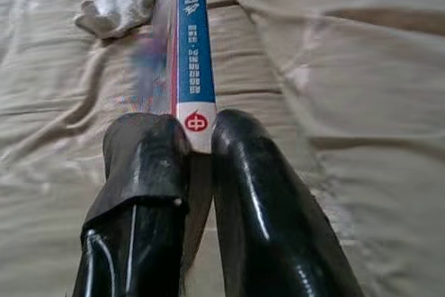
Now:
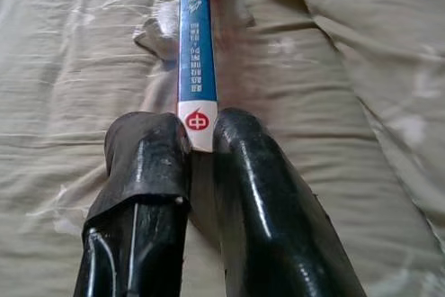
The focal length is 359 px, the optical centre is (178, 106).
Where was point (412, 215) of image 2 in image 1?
[303, 147]
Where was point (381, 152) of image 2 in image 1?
[284, 101]
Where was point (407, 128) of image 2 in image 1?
[298, 75]
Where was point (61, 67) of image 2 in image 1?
[7, 48]
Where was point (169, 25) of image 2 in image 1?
[106, 7]
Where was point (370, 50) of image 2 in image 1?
[274, 17]
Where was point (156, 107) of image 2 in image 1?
[96, 78]
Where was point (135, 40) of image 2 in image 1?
[75, 22]
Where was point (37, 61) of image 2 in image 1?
out of view
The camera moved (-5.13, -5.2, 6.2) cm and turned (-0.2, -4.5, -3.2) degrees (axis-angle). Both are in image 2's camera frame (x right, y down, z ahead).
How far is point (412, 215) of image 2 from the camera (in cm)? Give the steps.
Match in image 1: (303, 147)
Lens distortion: small
With the camera's turn undone = (303, 147) rotated by (0.2, 4.5, 3.2) degrees = (333, 155)
Parallax in x = 333 - 412 = -79 px
Pixels from centre = 333 - 178 = 155 px
Depth = (focal length * move right - pixels from centre * move ahead) / parallax = (359 * (-5.13) - 155 * 6.2) / (-79) = (-1841.67 - 961) / (-79) = -2802.67 / (-79) = 35.5 cm
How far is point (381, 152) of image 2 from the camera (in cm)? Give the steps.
Match in image 1: (284, 101)
Lens distortion: small
With the camera's turn undone = (284, 101) rotated by (0.2, 4.5, 3.2) degrees = (316, 106)
Parallax in x = 316 - 381 = -65 px
Pixels from centre = 316 - 178 = 138 px
Depth = (focal length * move right - pixels from centre * move ahead) / parallax = (359 * (-5.13) - 138 * 6.2) / (-65) = (-1841.67 - 855.6) / (-65) = -2697.27 / (-65) = 41.5 cm
